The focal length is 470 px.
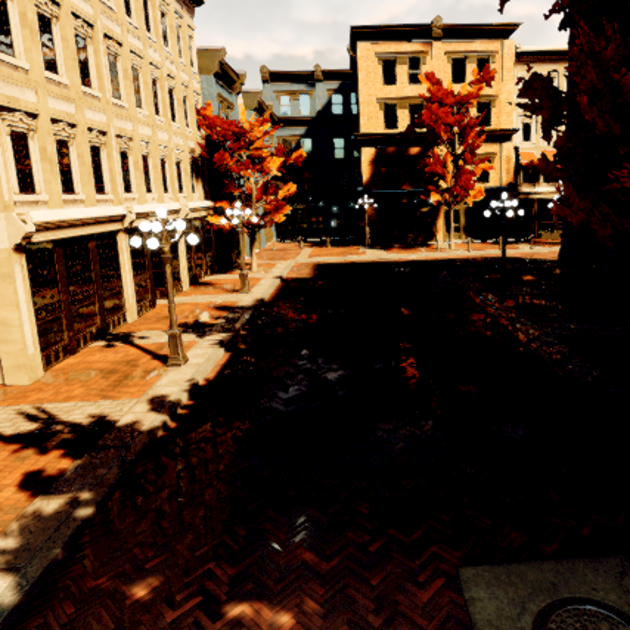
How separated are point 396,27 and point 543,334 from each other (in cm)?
2690

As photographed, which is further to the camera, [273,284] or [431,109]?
[431,109]

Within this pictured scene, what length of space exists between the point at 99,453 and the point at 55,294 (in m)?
6.06

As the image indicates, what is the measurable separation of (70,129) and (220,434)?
9516mm

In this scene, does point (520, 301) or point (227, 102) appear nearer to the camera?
point (520, 301)

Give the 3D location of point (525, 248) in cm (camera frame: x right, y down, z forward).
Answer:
(1347, -429, 2815)

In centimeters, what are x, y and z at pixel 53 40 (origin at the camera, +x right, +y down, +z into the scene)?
(-660, -712, 1251)

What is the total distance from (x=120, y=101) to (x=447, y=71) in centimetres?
2396

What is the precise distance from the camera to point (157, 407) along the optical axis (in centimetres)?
965

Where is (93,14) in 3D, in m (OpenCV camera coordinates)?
(-6.38, -8.90, 14.05)

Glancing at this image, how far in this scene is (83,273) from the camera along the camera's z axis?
546 inches

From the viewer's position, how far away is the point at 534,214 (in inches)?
1305

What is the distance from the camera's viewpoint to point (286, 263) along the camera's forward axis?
27.6 meters

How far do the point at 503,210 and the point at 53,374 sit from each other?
14.5 m

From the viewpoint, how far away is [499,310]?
47.6 ft

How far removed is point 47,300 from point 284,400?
21.9 feet

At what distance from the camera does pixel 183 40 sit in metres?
21.7

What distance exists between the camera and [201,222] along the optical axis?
23.8m

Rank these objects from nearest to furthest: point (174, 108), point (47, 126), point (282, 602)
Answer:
point (282, 602)
point (47, 126)
point (174, 108)

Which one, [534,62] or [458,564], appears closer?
[458,564]

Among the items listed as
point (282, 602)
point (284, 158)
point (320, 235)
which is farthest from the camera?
point (320, 235)

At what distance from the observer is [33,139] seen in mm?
11817

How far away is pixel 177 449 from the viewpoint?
8.35 metres
